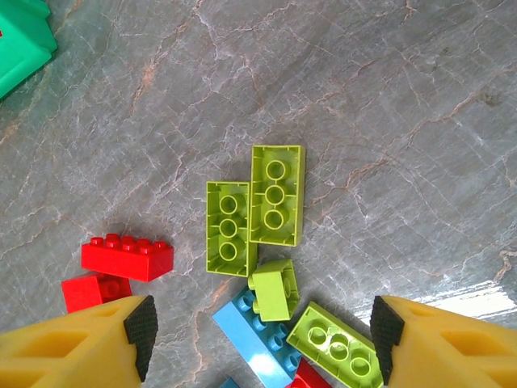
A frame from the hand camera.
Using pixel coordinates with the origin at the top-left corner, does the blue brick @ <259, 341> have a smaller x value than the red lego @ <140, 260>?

No

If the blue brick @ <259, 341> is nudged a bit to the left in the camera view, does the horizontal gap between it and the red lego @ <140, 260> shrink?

Yes

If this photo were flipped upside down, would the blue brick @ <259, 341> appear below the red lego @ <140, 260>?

No

